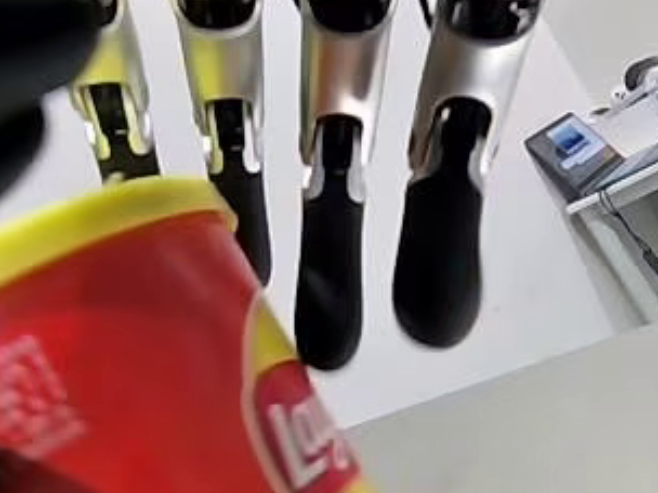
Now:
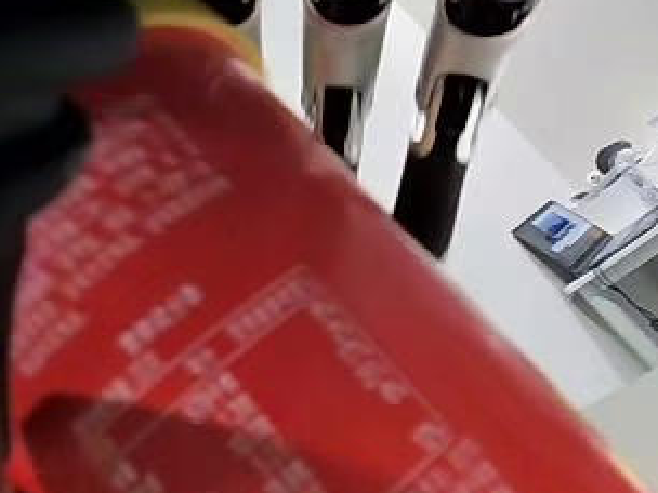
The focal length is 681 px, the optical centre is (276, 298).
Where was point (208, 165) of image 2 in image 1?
moved
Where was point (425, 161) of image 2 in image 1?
moved
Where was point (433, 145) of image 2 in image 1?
moved
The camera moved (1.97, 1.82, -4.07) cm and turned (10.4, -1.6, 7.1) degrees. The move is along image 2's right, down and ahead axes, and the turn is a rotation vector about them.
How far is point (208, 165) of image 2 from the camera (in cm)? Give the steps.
In image 1: it moved, so can't triangulate
Estimated depth ≈ 10.3 cm
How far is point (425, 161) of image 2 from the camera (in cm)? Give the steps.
In image 1: it moved, so can't triangulate
Estimated depth ≈ 15.4 cm
